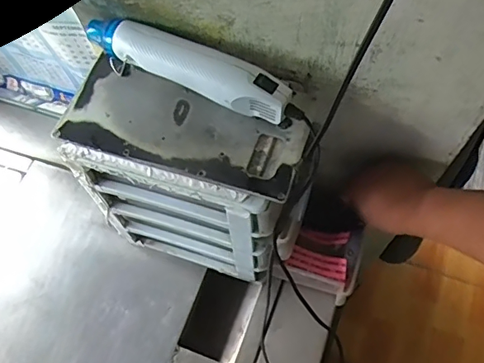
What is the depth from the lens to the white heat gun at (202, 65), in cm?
47.6
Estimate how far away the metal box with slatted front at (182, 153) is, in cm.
57.6
